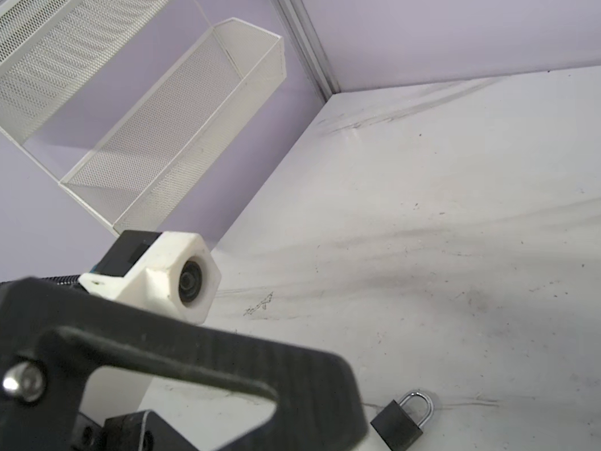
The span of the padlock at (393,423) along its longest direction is 0.052 metres.
